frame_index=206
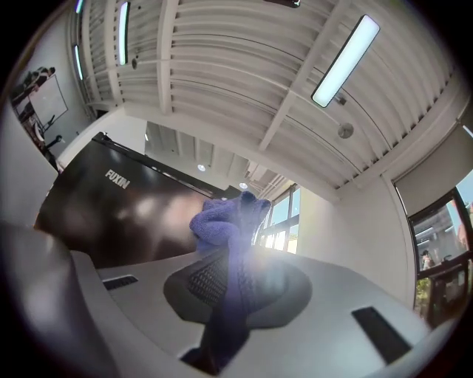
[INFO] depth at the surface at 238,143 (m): 1.77
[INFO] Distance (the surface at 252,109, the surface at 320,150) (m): 1.31
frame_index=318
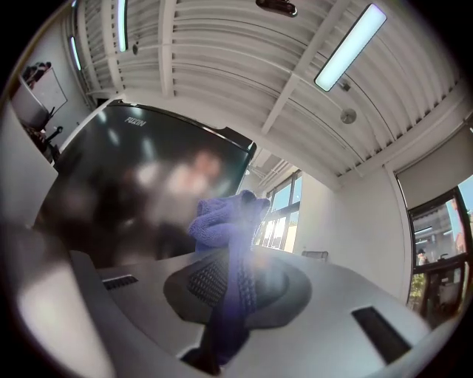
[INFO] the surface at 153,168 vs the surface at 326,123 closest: surface at 153,168
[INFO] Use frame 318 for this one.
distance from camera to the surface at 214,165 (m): 0.14
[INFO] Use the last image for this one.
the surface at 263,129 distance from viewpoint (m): 1.63
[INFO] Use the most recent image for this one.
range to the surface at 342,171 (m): 1.89
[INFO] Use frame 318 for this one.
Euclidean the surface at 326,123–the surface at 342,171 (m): 1.21
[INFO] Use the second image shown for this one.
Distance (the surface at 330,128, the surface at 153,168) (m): 2.16
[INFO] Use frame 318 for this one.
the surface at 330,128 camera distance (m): 1.34
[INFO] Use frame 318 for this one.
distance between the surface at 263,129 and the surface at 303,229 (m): 2.49
